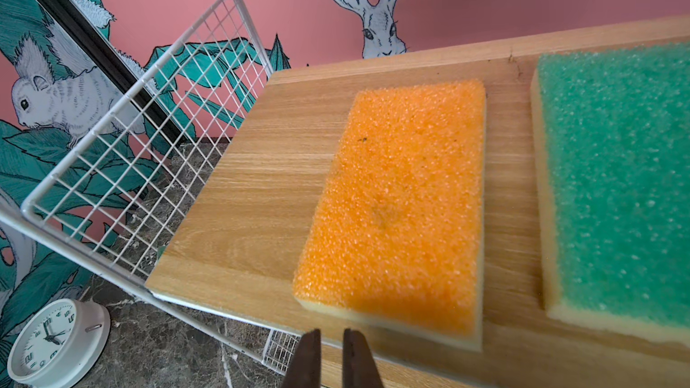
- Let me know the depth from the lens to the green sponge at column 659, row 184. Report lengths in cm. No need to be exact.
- 10 cm
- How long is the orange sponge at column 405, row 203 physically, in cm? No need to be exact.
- 11 cm
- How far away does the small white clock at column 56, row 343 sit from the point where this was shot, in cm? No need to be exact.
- 42 cm
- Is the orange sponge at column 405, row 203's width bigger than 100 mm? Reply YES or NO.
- NO
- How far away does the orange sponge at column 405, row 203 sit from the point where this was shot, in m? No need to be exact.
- 0.13 m
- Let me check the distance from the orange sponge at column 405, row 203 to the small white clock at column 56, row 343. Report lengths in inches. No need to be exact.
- 22 in
